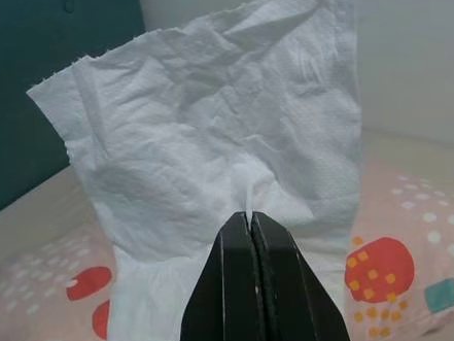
Depth to the crumpled white paper tissue located at (x=214, y=165), please. Report lengths in millimetres. Number only.
=> 131
Depth estimate for the point at (x=434, y=269), please. Report lengths in millimetres. Number only.
=> 419
Looking at this photo, what's the depth of the point at (x=5, y=281), in millimetres? Number only.
=> 508
